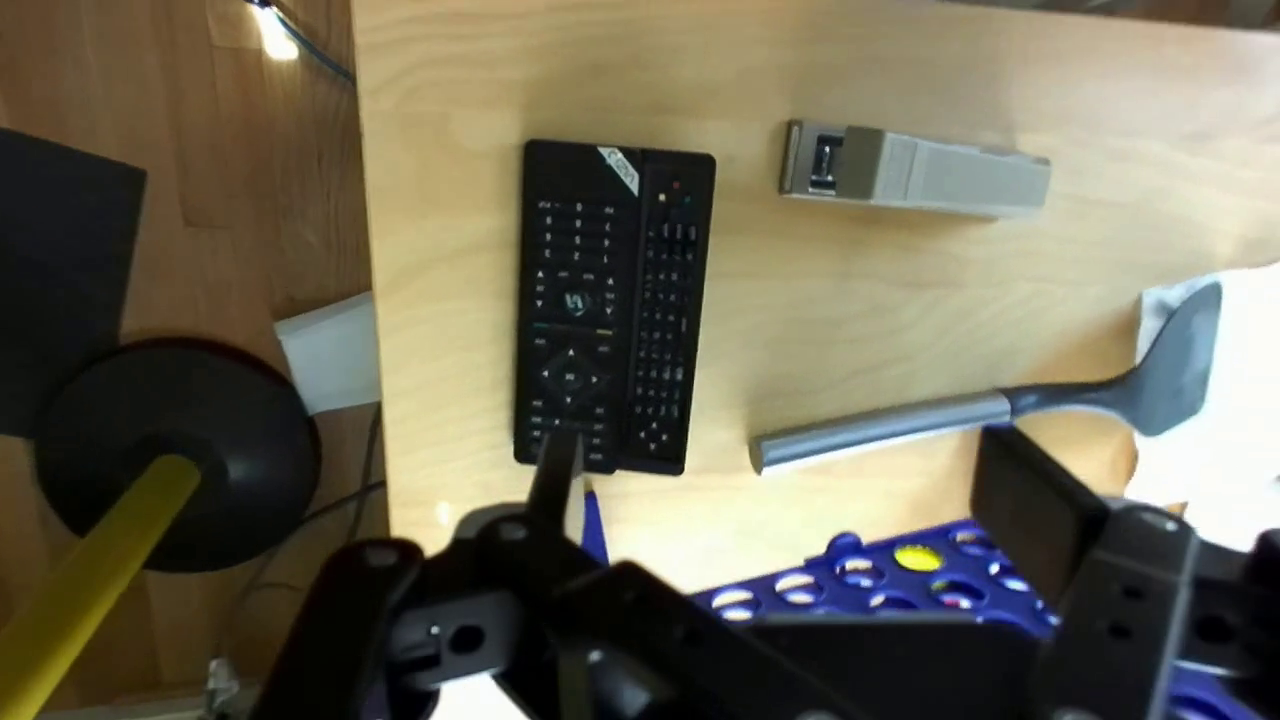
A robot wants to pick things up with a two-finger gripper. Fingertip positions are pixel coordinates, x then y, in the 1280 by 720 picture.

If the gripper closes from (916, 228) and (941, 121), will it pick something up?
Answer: Yes

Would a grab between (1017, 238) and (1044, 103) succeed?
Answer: No

